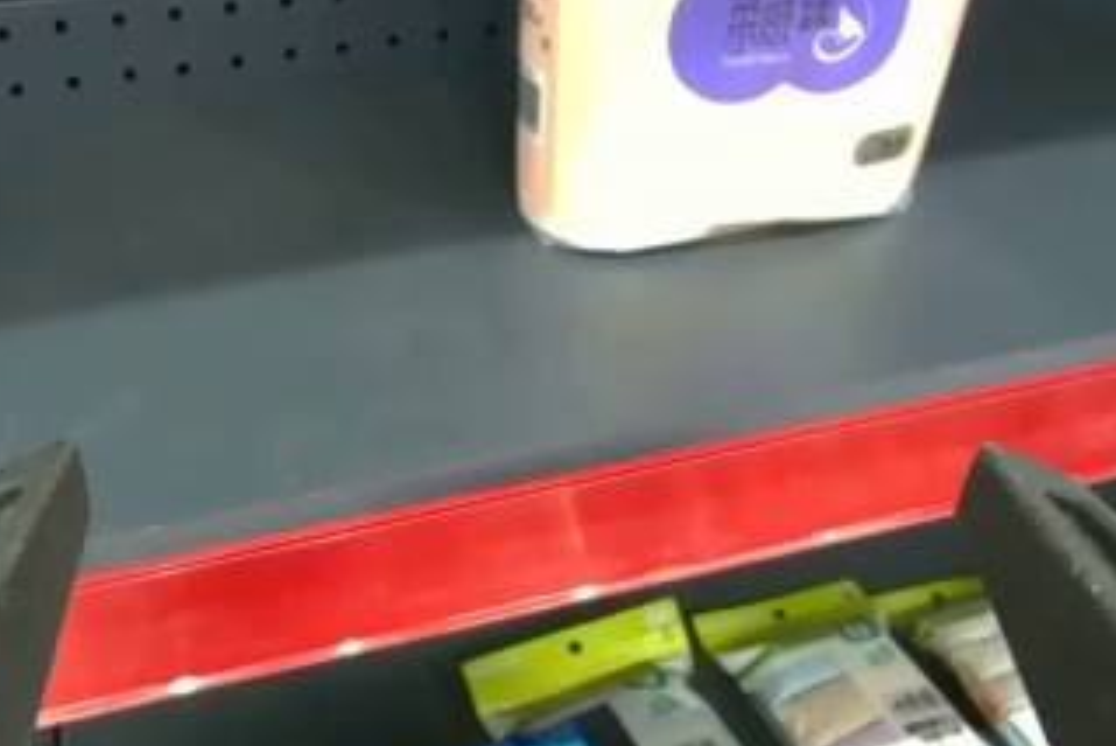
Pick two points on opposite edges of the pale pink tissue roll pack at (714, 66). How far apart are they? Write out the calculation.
Actual span ≈ 15.5 cm
Edge pixels: (523, 66), (949, 66)
Span in the image = 949 - 523 = 426 px
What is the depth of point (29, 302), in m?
0.42
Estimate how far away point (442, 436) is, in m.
0.35
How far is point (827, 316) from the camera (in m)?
0.39
